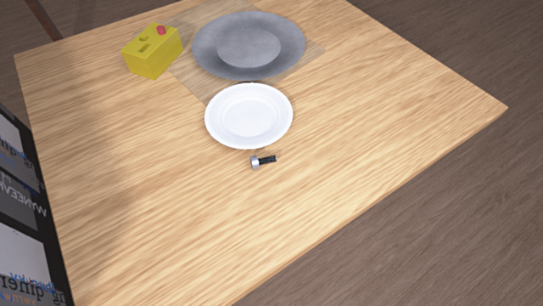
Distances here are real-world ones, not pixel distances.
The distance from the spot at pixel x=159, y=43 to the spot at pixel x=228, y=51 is 5.3 inches.
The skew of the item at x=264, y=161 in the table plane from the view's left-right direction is 14°.
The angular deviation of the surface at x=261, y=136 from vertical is 70°.
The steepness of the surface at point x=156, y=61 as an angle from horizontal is 90°.
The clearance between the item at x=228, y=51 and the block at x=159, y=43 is 0.8 inches.
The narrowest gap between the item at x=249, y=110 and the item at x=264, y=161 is 0.5 inches.
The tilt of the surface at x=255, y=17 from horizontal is 10°.
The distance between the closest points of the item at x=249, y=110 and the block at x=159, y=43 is 5.4 inches.
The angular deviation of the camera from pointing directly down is 35°.
